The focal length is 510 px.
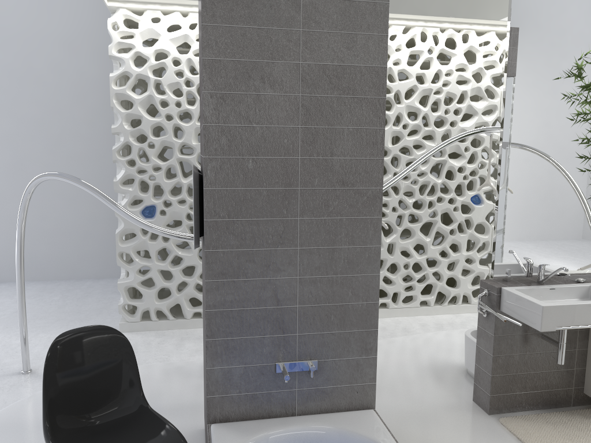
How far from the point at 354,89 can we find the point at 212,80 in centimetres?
61

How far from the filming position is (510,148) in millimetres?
3205

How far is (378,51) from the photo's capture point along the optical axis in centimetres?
222

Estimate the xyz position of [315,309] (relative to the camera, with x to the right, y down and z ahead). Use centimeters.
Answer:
(9, 40, 233)

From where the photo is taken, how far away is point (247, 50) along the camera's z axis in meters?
2.12

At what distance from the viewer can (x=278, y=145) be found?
7.21 feet

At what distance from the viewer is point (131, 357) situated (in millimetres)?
2460

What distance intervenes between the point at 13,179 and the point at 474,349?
20.0 feet

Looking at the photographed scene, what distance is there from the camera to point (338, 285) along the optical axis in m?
2.34

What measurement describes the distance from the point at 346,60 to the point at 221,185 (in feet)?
2.49

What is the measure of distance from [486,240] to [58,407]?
15.7 feet

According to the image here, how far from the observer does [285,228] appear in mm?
2253

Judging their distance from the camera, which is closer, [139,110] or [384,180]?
[139,110]

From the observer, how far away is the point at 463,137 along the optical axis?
483 centimetres

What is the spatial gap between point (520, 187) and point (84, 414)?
2.80 metres

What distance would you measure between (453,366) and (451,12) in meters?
3.28

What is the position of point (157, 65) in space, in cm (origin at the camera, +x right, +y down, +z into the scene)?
(-131, -148, 486)

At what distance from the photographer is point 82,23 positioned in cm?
672

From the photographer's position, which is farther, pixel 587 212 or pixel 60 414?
pixel 587 212

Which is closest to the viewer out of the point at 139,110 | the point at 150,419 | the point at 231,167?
the point at 231,167

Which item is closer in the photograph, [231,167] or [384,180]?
[231,167]

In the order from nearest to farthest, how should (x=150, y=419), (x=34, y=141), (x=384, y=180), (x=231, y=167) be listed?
(x=231, y=167), (x=150, y=419), (x=384, y=180), (x=34, y=141)

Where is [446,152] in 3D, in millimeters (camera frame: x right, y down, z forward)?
(1635, -747, 5544)
